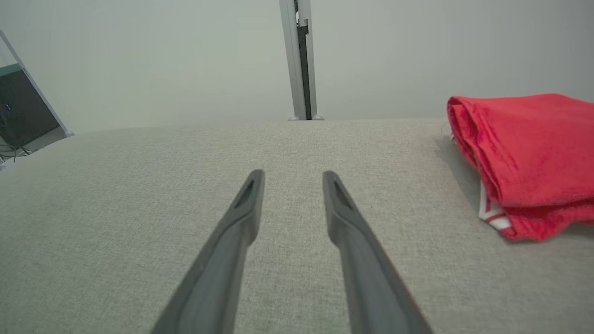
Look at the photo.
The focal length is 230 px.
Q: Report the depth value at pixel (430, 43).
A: approx. 54.1 centimeters
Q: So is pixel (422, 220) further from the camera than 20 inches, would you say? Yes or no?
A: no
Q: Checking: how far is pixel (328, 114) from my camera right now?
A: approx. 70.4 centimeters
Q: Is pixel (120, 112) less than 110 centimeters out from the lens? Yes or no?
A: yes
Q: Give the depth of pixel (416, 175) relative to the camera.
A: approx. 23.8 centimeters
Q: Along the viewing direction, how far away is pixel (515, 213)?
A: approx. 16.6 centimeters
